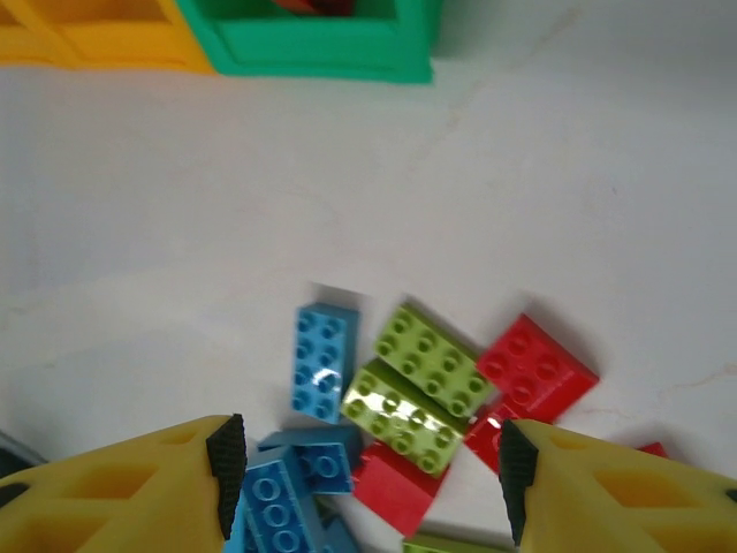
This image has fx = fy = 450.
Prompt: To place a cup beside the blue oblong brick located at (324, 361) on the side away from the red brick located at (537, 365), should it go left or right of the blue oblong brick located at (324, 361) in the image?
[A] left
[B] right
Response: [A]

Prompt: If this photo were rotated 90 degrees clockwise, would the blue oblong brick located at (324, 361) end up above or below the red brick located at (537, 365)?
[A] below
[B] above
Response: [B]

